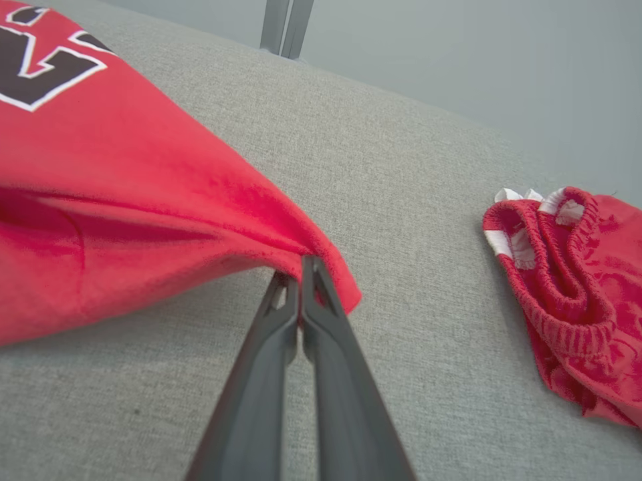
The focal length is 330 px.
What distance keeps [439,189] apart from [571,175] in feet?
0.66

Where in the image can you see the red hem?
(322, 253)

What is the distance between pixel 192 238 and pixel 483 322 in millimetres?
167

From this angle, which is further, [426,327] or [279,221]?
[426,327]

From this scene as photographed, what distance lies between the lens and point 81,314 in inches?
4.02

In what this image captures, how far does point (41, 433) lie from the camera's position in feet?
0.34

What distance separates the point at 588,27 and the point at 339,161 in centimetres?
58.9

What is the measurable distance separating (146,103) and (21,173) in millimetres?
57

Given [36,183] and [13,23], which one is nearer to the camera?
[36,183]

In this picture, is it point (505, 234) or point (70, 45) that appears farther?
point (505, 234)

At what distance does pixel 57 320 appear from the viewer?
3.98 inches

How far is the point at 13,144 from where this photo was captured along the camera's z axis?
0.333 feet

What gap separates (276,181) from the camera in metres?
0.20

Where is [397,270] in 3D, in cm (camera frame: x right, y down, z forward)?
(4.3, 1.7, 19.4)

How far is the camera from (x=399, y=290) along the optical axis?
187mm

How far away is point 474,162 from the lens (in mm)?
301

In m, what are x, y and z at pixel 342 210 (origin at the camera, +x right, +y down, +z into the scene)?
(0.013, -0.018, 0.207)

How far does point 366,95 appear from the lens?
13.03 inches
